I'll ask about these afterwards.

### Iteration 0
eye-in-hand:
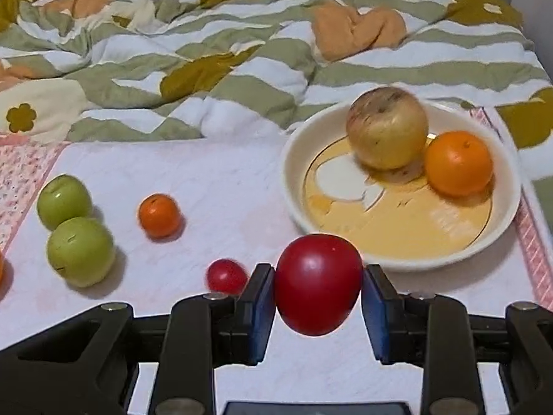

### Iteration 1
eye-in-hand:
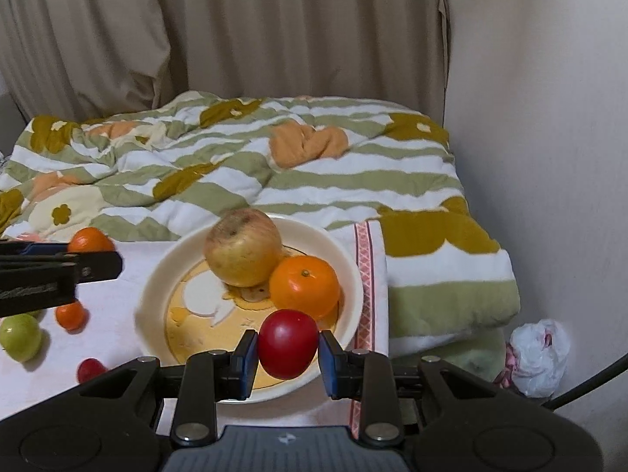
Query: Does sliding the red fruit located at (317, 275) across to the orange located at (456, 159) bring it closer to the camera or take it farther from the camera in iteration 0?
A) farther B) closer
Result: A) farther
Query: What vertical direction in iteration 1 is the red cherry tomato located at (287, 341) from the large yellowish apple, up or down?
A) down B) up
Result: A) down
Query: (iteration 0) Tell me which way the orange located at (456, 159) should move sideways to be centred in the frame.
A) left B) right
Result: A) left
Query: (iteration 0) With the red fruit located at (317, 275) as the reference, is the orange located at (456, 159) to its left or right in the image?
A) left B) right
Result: B) right
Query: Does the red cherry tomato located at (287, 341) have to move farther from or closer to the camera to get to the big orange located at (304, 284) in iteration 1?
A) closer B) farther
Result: B) farther
